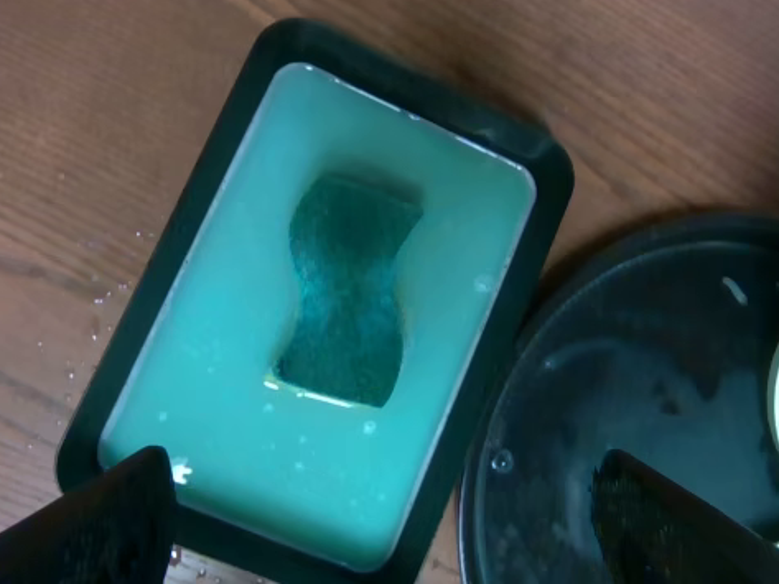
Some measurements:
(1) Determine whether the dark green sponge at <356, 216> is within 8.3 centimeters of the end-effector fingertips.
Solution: nope
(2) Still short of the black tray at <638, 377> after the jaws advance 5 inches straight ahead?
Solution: yep
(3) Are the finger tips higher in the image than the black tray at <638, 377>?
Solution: Nope.
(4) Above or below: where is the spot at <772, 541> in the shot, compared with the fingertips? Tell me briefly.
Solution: In the shot, the spot at <772, 541> is below the fingertips.
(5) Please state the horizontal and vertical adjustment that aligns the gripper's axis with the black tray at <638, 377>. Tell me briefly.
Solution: Go 158 millimeters right and 124 millimeters down.
